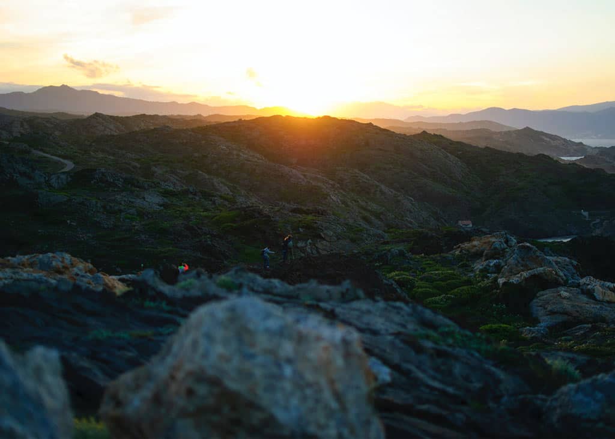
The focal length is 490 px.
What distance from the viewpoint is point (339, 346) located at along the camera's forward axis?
8.58 metres

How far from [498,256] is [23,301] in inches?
1825

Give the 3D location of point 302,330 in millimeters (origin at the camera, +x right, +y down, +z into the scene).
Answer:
(-86, 1866, 8258)

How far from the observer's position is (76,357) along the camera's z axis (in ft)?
44.1

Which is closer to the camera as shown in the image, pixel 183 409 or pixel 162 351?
pixel 183 409

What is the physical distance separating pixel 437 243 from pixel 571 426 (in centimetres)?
5353

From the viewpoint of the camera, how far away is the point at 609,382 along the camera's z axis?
13.6 meters

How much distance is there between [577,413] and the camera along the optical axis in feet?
41.7

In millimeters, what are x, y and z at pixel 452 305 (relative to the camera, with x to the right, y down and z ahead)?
(11168, 6613, 37656)

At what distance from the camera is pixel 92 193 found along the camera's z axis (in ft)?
232

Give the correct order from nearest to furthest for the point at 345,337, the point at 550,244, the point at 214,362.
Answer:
the point at 214,362, the point at 345,337, the point at 550,244

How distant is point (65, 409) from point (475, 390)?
10575mm

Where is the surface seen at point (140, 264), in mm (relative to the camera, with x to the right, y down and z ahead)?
(-15295, 4119, 44719)

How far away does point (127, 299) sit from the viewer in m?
18.2

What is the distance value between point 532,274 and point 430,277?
30.5 ft

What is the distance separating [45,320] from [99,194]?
58696mm

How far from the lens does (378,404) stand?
1234 centimetres

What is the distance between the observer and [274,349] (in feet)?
25.8

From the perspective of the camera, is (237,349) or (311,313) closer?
(237,349)

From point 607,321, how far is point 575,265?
1926cm

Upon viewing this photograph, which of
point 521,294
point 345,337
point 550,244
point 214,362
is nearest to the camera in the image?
point 214,362

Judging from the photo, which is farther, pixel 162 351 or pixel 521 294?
pixel 521 294

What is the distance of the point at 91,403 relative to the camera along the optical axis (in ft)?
40.3
